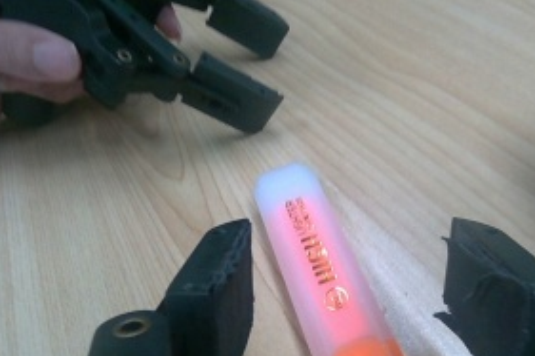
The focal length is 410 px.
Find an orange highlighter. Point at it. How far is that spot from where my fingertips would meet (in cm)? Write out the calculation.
Where the fingertips would meet: pixel (347, 257), depth ≈ 11.2 cm
Orange highlighter: pixel (341, 313), depth ≈ 12.2 cm
Ahead = object depth - fingertip depth = 12.2 - 11.2 = 1.0 cm
Right of the fingertips ≈ -0.1 cm
Down from the fingertips ≈ 1.7 cm
Straight-line distance = √(ahead² + right² + down²) = √(1.0² + (-0.1)² + 1.7²) = 2.0 cm
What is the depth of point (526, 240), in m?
0.143
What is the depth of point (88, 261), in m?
0.167
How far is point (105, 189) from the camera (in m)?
0.193
